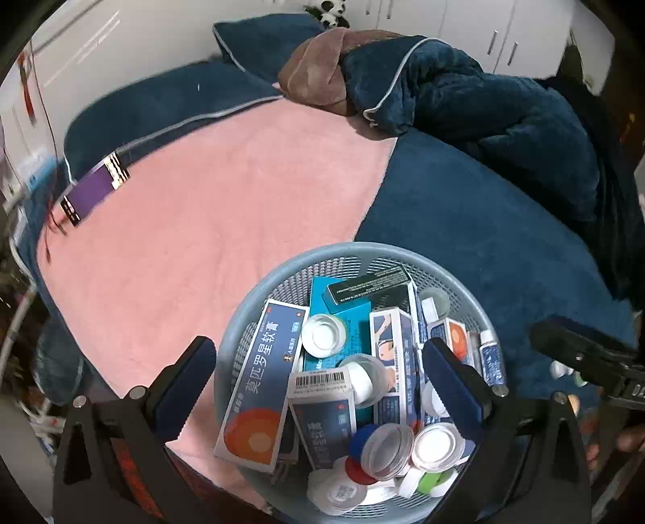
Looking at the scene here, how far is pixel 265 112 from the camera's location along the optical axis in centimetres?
55.5

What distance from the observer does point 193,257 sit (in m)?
0.296

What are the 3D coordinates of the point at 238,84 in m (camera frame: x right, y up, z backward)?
(-0.247, 0.548, -0.560)

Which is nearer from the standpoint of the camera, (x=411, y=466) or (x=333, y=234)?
(x=411, y=466)

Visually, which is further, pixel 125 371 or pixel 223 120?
pixel 223 120

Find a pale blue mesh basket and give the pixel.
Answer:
(282,282)

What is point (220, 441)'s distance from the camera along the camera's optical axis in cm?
10.8

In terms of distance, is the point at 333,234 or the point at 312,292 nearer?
the point at 312,292

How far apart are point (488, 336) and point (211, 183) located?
44.3cm

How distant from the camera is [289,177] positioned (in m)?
0.403

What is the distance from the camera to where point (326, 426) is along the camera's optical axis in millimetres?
127

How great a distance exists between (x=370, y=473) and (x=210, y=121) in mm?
693

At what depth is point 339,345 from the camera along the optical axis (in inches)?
6.56

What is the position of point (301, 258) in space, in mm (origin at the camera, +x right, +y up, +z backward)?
(-18, 10, -218)

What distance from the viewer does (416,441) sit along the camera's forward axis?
5.16 inches

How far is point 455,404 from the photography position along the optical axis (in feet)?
0.235

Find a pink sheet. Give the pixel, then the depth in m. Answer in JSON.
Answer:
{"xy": [222, 194], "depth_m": 0.363}

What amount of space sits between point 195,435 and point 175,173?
16.51 inches

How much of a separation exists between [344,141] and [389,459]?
55.5cm
